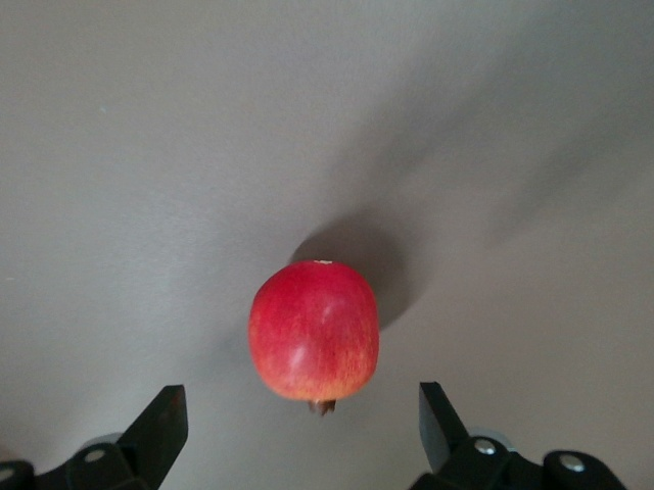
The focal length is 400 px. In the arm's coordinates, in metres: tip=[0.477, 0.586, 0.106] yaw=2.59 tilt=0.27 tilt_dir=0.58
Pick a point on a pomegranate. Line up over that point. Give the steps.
Pomegranate: pixel (314, 324)
Going straight down, the gripper lands at: (312, 351)
Gap right in the image ~ 0.000 m
Gap up in the image ~ 0.012 m
Image right, in the arm's axes = (cos(yaw), sin(yaw)) = (cos(2.59), sin(2.59)) = (-0.852, 0.524)
Image up, in the arm's axes = (-sin(yaw), cos(yaw)) = (-0.524, -0.852)
Move = gap right * image right + gap up * image up = 0.000 * (-0.852, 0.524) + 0.012 * (-0.524, -0.852) = (-0.006, -0.010) m
Goal = tip + move = (0.477, 0.586) + (-0.006, -0.010) = (0.471, 0.576) m
Length of the move = sqrt((-0.006)**2 + (-0.010)**2) = 0.012 m
Lined up before moving (within 0.02 m)? 0.012 < 0.02, so yes
